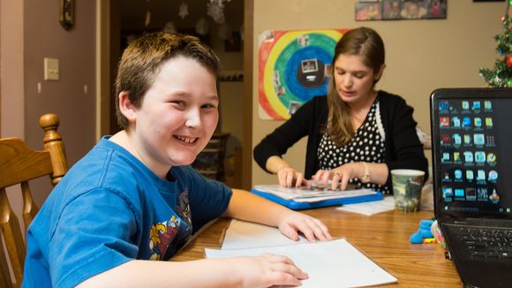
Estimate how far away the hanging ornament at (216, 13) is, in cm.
282.8
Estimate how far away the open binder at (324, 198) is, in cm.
115.1
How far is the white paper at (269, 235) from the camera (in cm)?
86.1
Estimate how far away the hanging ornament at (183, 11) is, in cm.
291.8
